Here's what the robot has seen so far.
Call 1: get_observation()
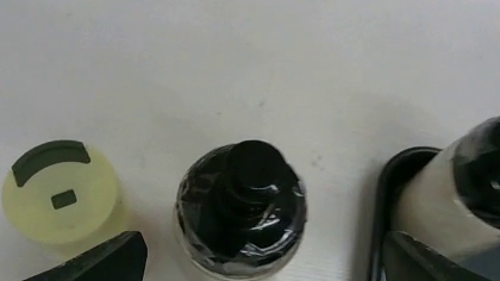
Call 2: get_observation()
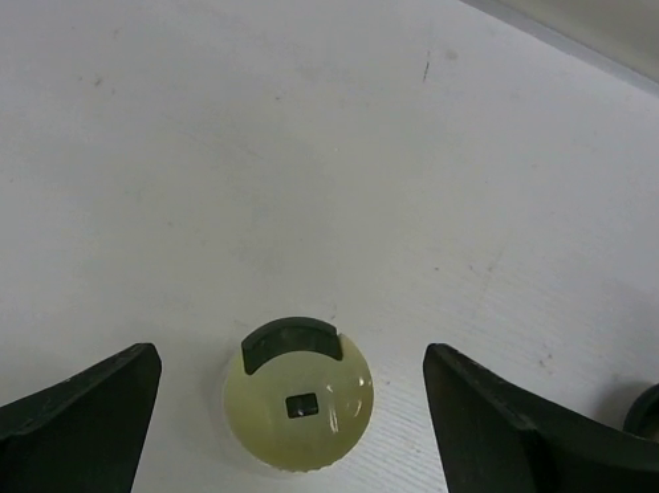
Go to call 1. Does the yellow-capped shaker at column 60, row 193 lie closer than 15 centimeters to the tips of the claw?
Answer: yes
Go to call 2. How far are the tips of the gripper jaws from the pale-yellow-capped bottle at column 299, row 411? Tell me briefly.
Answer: About 1.9 centimeters straight-line.
